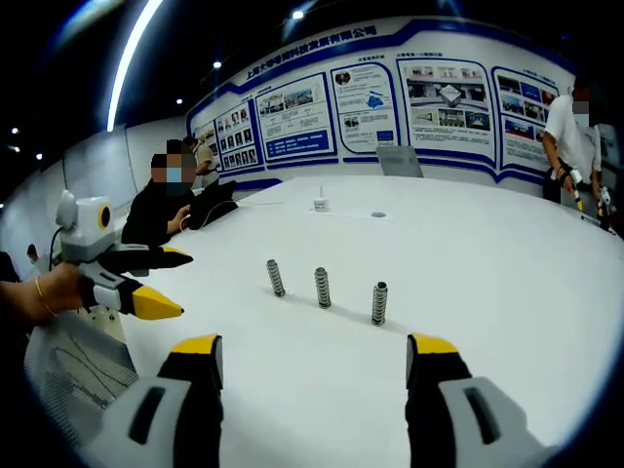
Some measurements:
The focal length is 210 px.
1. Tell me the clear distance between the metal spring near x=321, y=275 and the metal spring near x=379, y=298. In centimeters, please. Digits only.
6
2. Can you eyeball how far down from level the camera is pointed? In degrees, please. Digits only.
24
